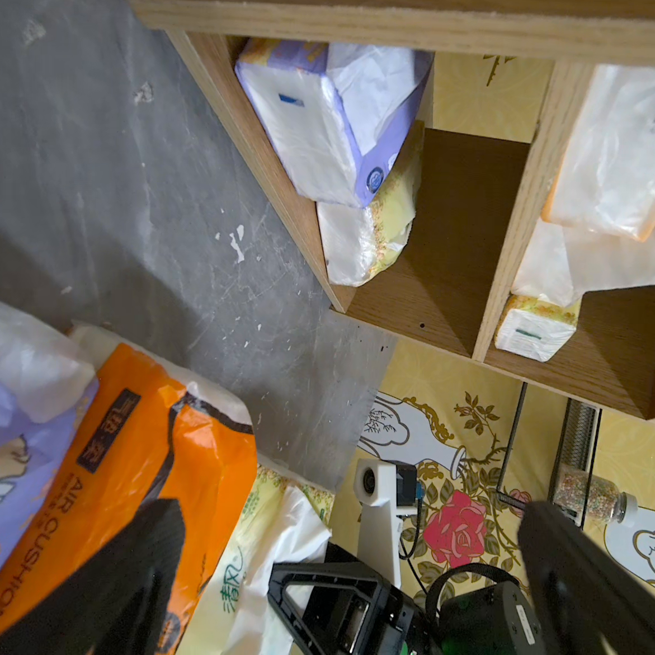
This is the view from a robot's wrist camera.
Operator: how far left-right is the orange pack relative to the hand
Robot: 6.9cm to the left
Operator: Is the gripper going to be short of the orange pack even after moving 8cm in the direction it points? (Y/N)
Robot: N
